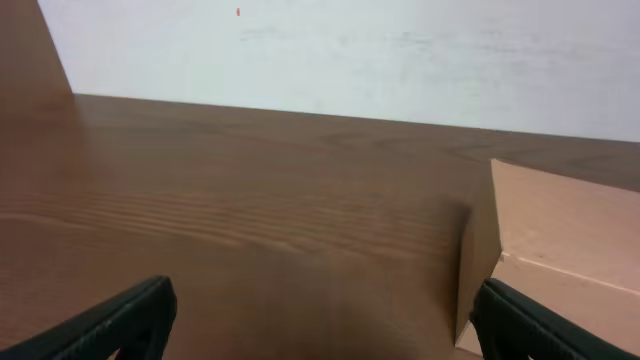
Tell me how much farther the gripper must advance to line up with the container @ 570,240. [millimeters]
Approximately 96 mm.
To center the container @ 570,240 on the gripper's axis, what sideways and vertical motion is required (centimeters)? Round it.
It's 16 cm right and 5 cm down in the gripper's frame.
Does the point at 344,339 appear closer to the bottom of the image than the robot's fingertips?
Yes.
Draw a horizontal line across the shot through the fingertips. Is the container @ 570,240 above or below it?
In the shot, the container @ 570,240 is above the fingertips.
